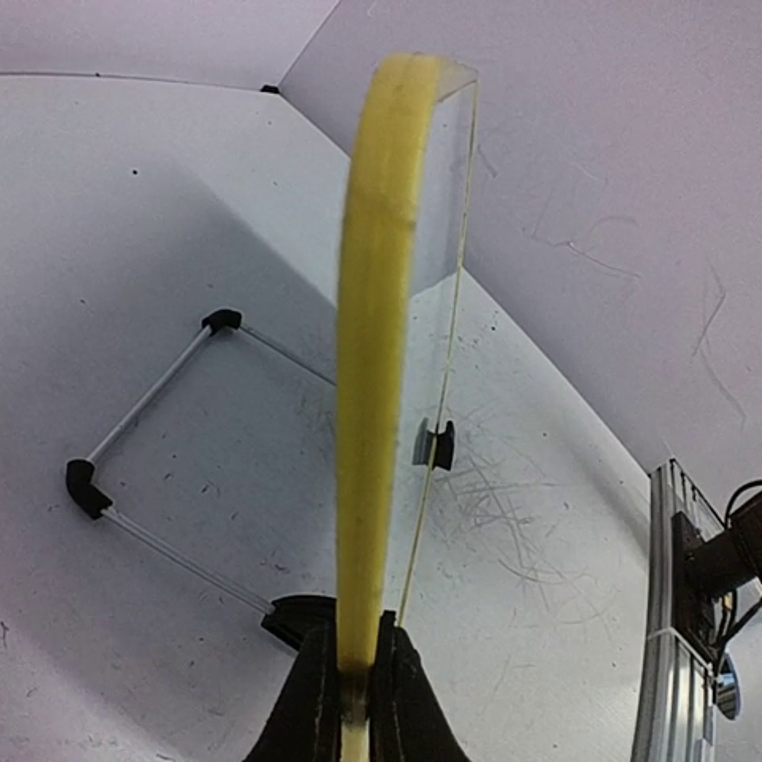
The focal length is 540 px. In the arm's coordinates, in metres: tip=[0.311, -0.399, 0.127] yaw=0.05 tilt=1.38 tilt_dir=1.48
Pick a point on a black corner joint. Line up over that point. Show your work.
Black corner joint: at (80, 472)
Going straight down, the gripper lands at: (164, 729)
Gap right in the image ≈ -0.060 m
Gap up in the image ≈ 0.086 m
Image right, in the arm's axes = (cos(yaw), sin(yaw)) = (cos(0.05), sin(0.05)) = (0.999, 0.050)
Image up, in the arm's axes = (-sin(yaw), cos(yaw)) = (-0.050, 0.999)
Move = gap right × image right + gap up × image up = -0.060 × (0.999, 0.050) + 0.086 × (-0.050, 0.999) = (-0.064, 0.083) m
Goal = tip + move = (0.311, -0.399) + (-0.064, 0.083) = (0.247, -0.316) m
Distance to move = √((-0.064)² + 0.083²) = 0.105 m
Lined up before the move (within 0.02 m)? 0.105 ≥ 0.02, so no
